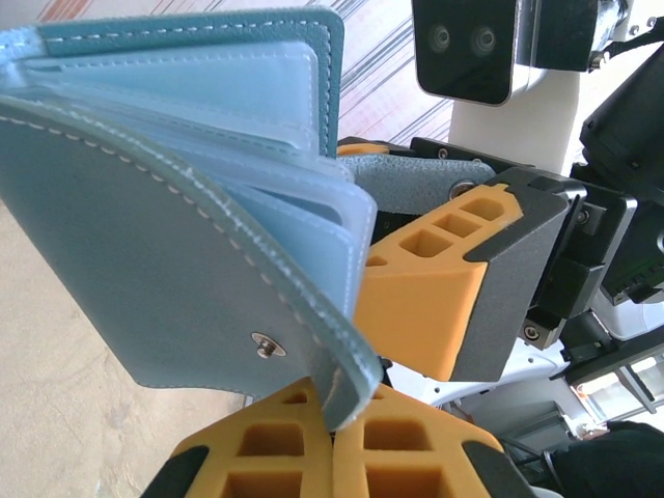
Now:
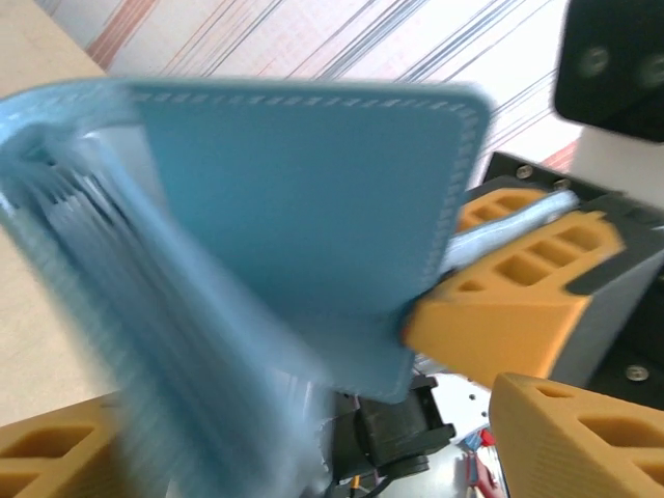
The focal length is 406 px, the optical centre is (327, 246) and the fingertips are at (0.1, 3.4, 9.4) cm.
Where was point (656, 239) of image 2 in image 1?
[555, 204]
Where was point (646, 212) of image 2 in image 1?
[549, 179]
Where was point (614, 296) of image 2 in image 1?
[516, 261]
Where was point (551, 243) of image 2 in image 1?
[457, 215]
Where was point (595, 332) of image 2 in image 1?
[505, 299]
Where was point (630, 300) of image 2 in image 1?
[538, 264]
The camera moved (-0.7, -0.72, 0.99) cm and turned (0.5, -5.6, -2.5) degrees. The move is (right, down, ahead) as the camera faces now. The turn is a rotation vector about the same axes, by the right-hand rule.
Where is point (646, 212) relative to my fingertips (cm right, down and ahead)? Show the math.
Match in image 1: (549, 179)
Lens distortion: small, but there's too little parallax to triangulate reliably
Depth ≈ 11.9 cm
Right of the camera ≈ 9.5 cm
Down from the camera ≈ -1.0 cm
Offset = (right, down, depth) - fingertips = (9.5, -1.0, 11.9) - (0.1, 3.4, 9.4) = (9.4, -4.4, 2.5) cm
Between the fingers? no
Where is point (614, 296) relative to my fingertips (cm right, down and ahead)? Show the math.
Match in image 1: (516, 261)
Lens distortion: small
With the camera's turn undone = (516, 261) rotated by (-0.5, 5.6, 2.5) degrees = (566, 275)
Disparity in x = 566 - 614 = -48 px
Pixels from centre = 566 - 327 = 239 px
Depth = (focal length · move right - pixels from centre · move ahead) / disparity = (406 · (-0.7) - 239 · 0.99) / (-48) = (-284.2 - 236.61) / (-48) = -520.81 / (-48) = 10.9 cm
Right of the camera = (x - centre x) · depth / focal length = (614 - 327) · 10.9 / 406 = 7.7 cm
Down from the camera = (y - centre y) · depth / focal length = (296 - 246) · 10.9 / 406 = 1.3 cm
Offset = (right, down, depth) - fingertips = (7.7, 1.3, 10.9) - (0.1, 3.4, 9.4) = (7.6, -2.1, 1.5) cm
Between the fingers? no
